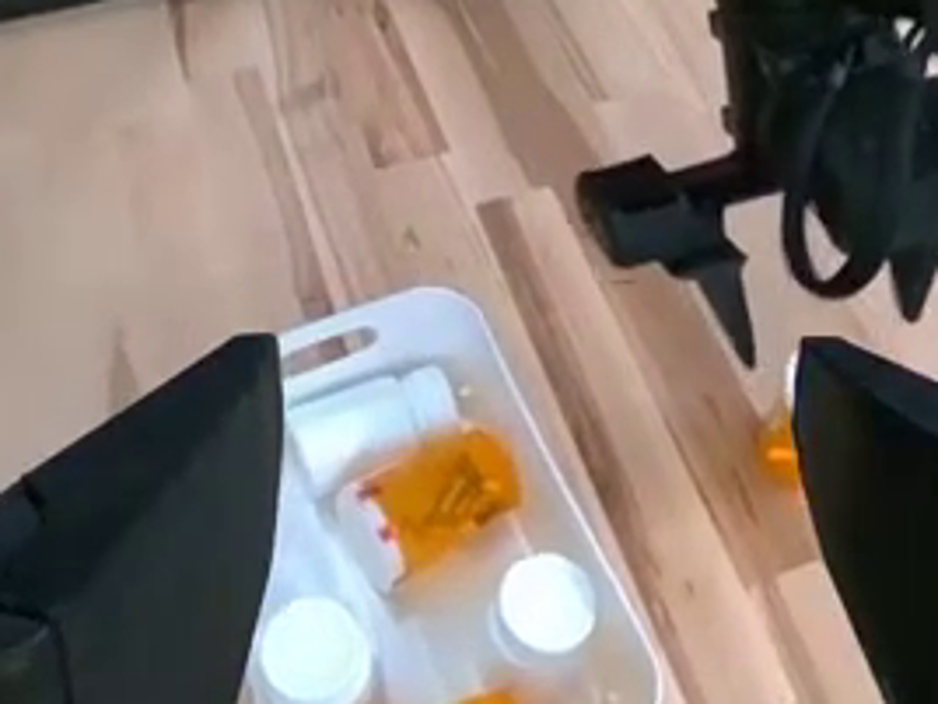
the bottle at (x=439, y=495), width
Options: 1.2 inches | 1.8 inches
1.8 inches
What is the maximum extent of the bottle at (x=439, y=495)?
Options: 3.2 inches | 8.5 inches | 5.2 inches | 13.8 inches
3.2 inches
